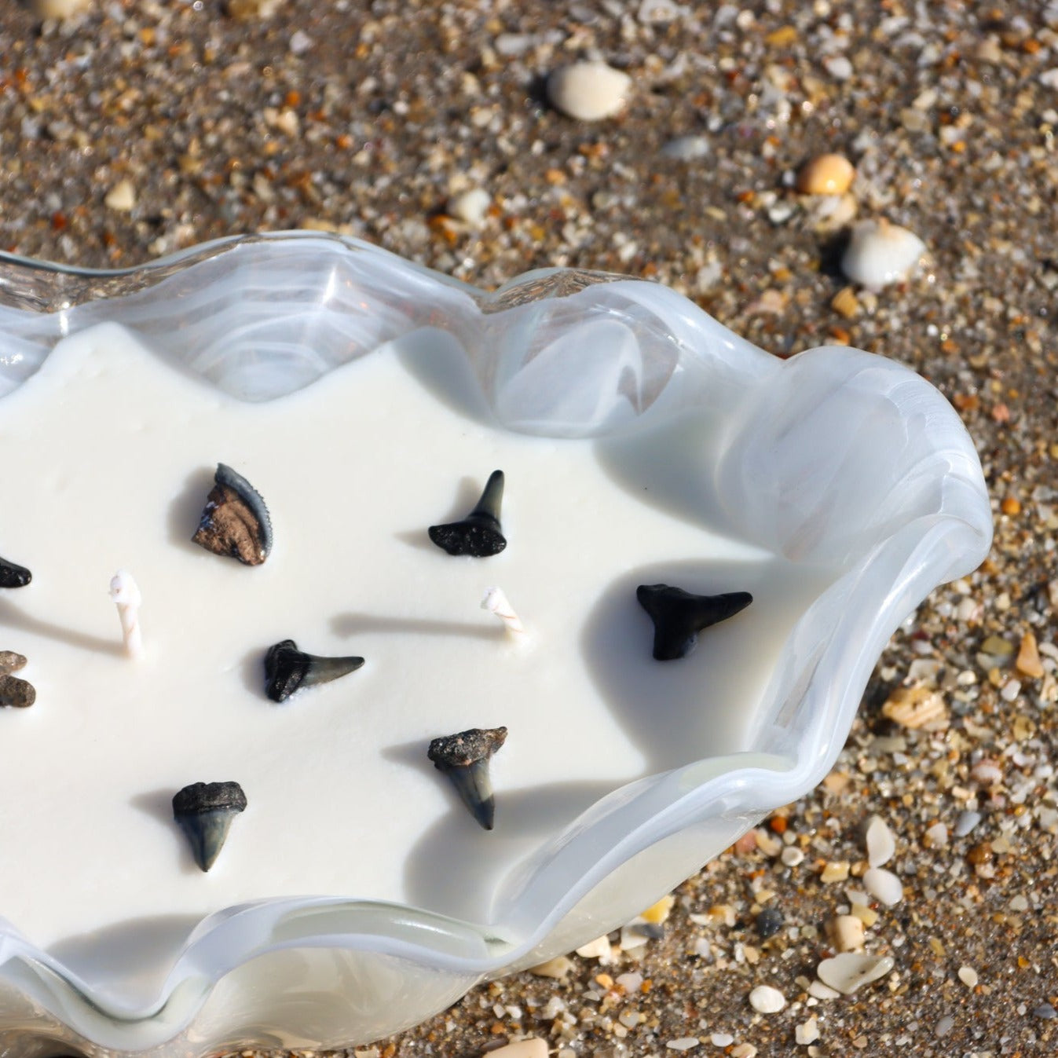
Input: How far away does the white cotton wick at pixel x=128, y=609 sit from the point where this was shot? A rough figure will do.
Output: 0.31 m
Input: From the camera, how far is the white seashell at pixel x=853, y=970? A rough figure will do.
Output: 0.36 m
